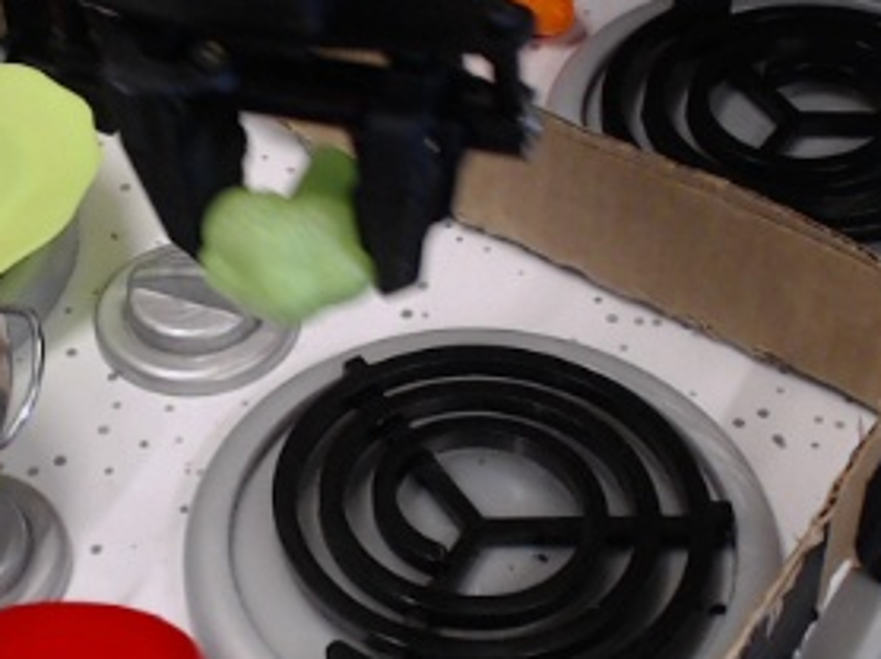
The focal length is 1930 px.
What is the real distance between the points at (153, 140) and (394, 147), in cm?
5.4
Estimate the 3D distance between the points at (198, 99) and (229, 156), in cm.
3.2
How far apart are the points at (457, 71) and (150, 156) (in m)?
0.066
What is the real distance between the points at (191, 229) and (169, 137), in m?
0.027
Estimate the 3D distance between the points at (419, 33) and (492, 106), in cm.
2.1
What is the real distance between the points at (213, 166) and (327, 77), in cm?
4.7
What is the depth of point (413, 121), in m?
0.355
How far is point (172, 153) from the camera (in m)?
0.389
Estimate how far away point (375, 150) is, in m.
0.362
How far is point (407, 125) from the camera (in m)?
0.355
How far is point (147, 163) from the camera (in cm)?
39.2
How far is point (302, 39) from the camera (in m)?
0.352
